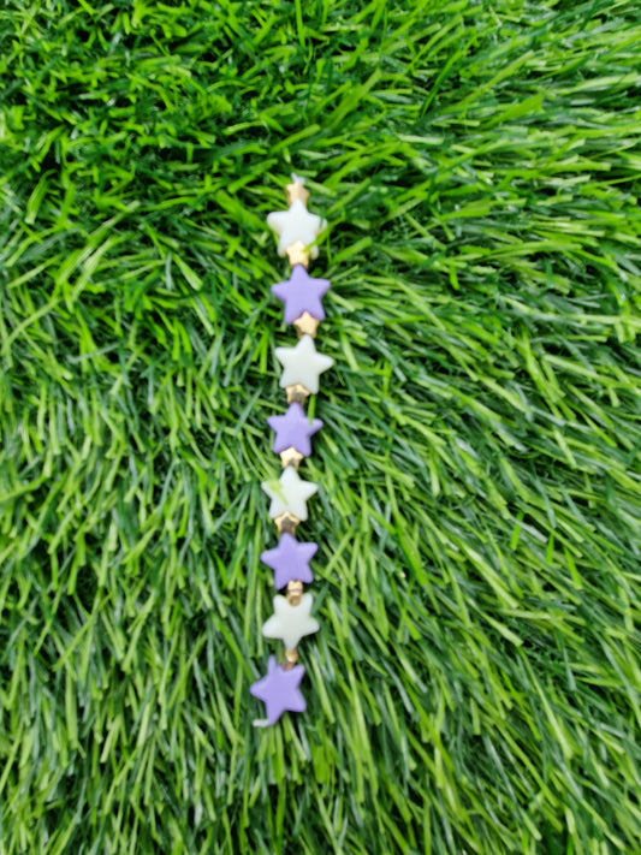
Range to the white star bead @ (296,227) (m)?
Answer:
about 0.178 m
Is the purple star bead @ (280,690) more distant from the camera than 0.07 m? (Y/N)
Answer:
Y
need distance pixel (319,165) to the white star bead @ (296,227)
I need it in m.
Answer:
about 0.015 m
So how far is pixel (413,571) from the beaded chain @ (292,453) (m)?
Answer:
about 0.032 m
